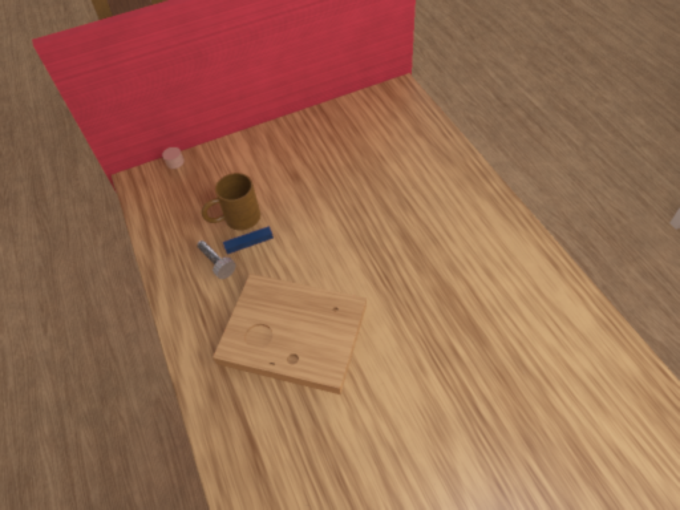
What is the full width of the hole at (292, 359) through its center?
0.7 inches
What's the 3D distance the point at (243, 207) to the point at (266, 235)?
2.5 inches
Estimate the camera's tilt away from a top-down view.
36°
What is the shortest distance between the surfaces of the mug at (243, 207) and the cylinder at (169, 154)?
6.5 inches
